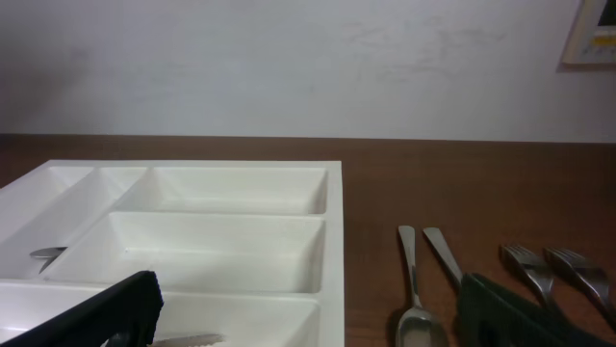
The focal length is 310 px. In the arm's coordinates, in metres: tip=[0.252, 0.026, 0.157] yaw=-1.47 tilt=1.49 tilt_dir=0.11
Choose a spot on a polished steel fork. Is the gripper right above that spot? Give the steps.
Polished steel fork: at (523, 261)
Going straight down, the gripper lands: below the image
Error right in the image ≈ 0.212 m
Error up in the image ≈ 0.164 m
Image right, in the arm's axes = (cos(yaw), sin(yaw)) = (cos(-1.47), sin(-1.47)) = (0.101, -0.995)
Image up, in the arm's axes = (-sin(yaw), cos(yaw)) = (0.995, 0.101)
Move = error right × image right + error up × image up = 0.212 × (0.101, -0.995) + 0.164 × (0.995, 0.101) = (0.185, -0.194) m
Target = tip + move = (0.252, 0.026) + (0.185, -0.194) = (0.437, -0.168) m
Length of the move = √(0.185² + (-0.194)²) = 0.268 m
Lined up (within 0.02 m)? 0.268 ≥ 0.02, so no
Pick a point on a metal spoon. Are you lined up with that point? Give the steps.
Metal spoon: at (420, 332)
Going straight down, the gripper lands: below the image
Error right in the image ≈ 0.089 m
Error up in the image ≈ 0.096 m
Image right, in the arm's axes = (cos(yaw), sin(yaw)) = (cos(-1.47), sin(-1.47)) = (0.101, -0.995)
Image up, in the arm's axes = (-sin(yaw), cos(yaw)) = (0.995, 0.101)
Move = error right × image right + error up × image up = 0.089 × (0.101, -0.995) + 0.096 × (0.995, 0.101) = (0.105, -0.079) m
Target = tip + move = (0.252, 0.026) + (0.105, -0.079) = (0.357, -0.053) m
Length of the move = √(0.105² + (-0.079)²) = 0.131 m
Lined up (within 0.02 m)? 0.131 ≥ 0.02, so no
